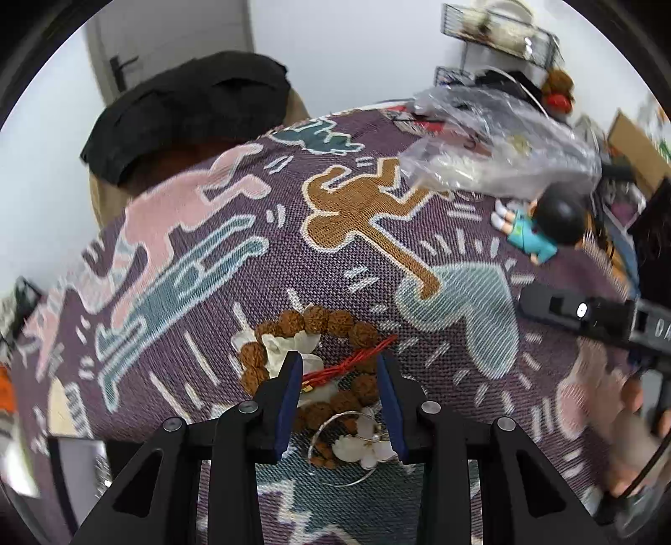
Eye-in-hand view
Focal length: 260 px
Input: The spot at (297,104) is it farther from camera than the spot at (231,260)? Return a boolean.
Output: true
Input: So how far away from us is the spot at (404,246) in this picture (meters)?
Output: 0.22 metres
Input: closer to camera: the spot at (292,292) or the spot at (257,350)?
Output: the spot at (257,350)
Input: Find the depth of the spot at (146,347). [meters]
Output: 0.18 metres
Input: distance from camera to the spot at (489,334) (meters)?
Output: 0.18 metres
